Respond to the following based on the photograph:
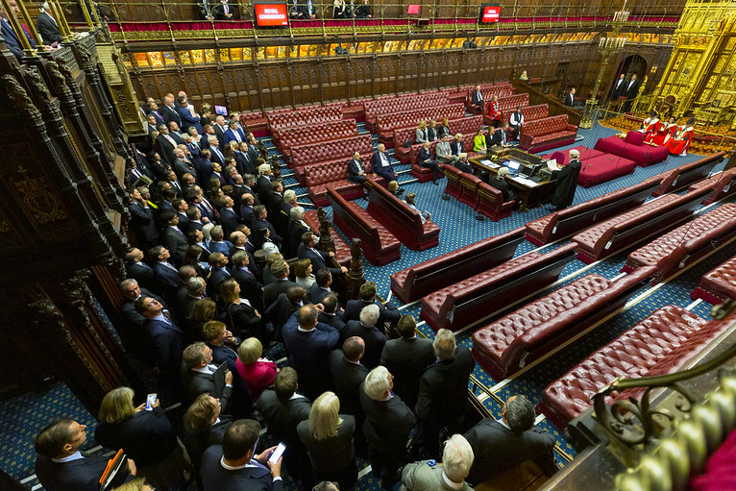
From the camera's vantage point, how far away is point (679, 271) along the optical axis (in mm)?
5417

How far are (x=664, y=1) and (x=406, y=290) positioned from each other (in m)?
22.3

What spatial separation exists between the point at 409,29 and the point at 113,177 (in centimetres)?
1310

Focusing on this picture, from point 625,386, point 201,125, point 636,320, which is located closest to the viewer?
point 625,386

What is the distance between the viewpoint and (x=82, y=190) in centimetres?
305

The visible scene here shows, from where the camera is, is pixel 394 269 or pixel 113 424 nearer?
pixel 113 424

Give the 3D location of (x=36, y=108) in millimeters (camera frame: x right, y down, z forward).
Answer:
(-2480, -1027, 2533)

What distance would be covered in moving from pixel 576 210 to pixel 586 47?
18.2 metres

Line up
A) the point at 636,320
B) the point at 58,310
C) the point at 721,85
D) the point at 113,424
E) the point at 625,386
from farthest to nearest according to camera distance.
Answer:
1. the point at 721,85
2. the point at 636,320
3. the point at 58,310
4. the point at 113,424
5. the point at 625,386

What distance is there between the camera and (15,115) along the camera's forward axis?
2.47 metres

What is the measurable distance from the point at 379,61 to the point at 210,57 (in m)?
6.48

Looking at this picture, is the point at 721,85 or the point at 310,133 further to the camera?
the point at 721,85

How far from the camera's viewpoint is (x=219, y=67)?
1155cm

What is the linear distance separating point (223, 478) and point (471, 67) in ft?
59.9

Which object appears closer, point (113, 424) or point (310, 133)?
point (113, 424)

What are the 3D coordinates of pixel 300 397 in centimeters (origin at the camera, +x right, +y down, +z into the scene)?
(-54, 121, 272)

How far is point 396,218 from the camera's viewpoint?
7166 mm

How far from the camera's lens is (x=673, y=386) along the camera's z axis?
706 mm

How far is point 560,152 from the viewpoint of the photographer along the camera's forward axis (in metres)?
10.4

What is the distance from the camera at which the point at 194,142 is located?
25.4ft

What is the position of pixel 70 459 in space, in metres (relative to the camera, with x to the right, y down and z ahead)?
(-2.04, 1.47, 2.33)

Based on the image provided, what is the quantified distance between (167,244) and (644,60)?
23760 millimetres

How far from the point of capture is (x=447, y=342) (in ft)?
9.39
